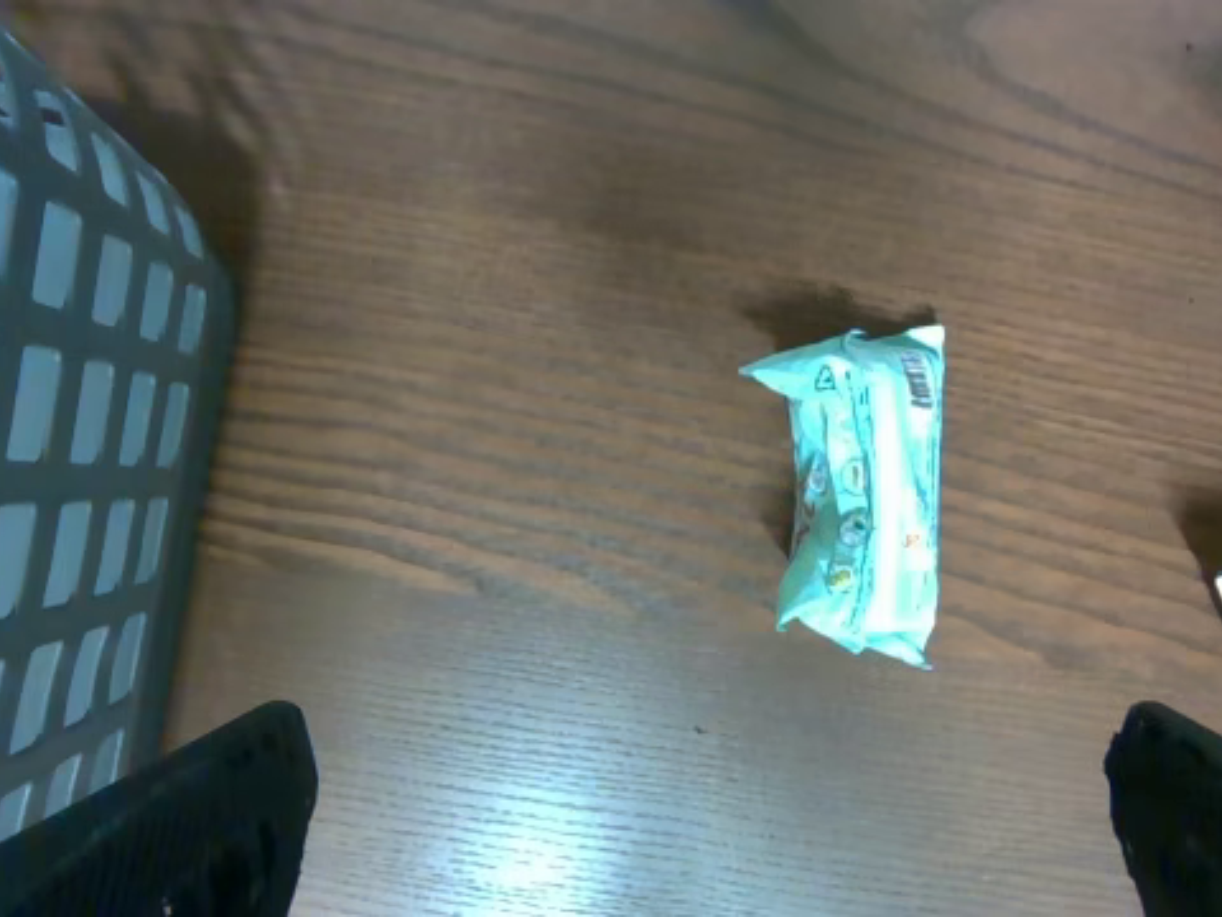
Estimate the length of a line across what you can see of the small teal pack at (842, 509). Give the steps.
Actual size ≈ 10.6 cm
Opposite edges: (842, 337), (842, 643)
Apparent size = 643 − 337 = 306 px
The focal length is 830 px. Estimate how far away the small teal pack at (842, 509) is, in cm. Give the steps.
Distance from the camera = focal length × actual size ÷ apparent size = 830 × 10.6 ÷ 306 = 28.8 cm
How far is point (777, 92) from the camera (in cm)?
33.0
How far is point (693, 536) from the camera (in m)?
0.317
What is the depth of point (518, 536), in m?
0.313
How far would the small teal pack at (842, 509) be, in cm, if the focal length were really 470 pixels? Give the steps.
Distance from the camera = focal length × actual size ÷ apparent size = 470 × 10.6 ÷ 306 = 16.3 cm
